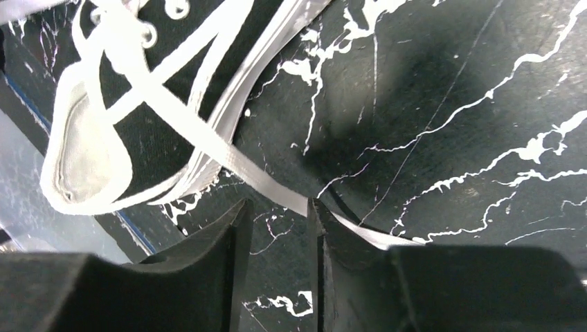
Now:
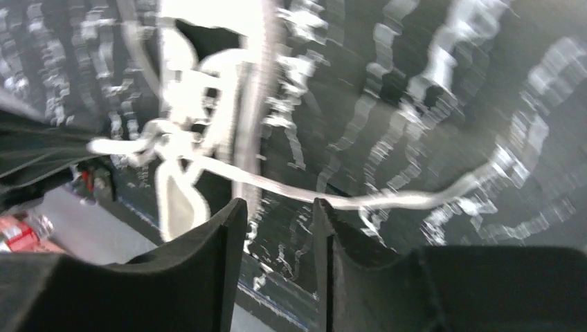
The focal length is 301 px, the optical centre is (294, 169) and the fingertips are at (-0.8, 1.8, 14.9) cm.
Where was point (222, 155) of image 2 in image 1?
[190, 92]
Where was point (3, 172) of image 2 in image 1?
out of view
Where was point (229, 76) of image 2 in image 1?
out of view
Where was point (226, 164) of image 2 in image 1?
[193, 112]
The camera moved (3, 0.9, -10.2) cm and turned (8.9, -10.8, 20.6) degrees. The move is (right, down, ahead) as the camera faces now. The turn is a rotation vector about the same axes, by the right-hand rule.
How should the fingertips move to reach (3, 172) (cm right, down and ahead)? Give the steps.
Match in image 1: out of view, so can't triangulate
Estimated depth: about 20.8 cm
Right of the camera: about -20.4 cm
Down from the camera: about 0.2 cm
From the fingertips = (right, down, depth) - fingertips = (-20.4, 0.2, 20.8) - (-0.8, 1.8, 14.9) = (-19.6, -1.6, 5.9) cm
If I closed now, would that point be between the fingertips? no
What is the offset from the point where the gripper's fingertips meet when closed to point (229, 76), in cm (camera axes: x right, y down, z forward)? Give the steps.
Match in image 1: out of view, so can't triangulate
Estimated depth: about 20.6 cm
Right of the camera = (x - centre x) * depth / focal length = (229 - 294) * 20.6 / 301 = -4.4 cm
Down from the camera = (y - centre y) * depth / focal length = (76 - 169) * 20.6 / 301 = -6.4 cm
From the fingertips = (right, down, depth) - fingertips = (-4.4, -6.4, 20.6) - (-0.8, 1.8, 14.9) = (-3.6, -8.2, 5.7) cm
If I closed now, would that point be between the fingertips? no
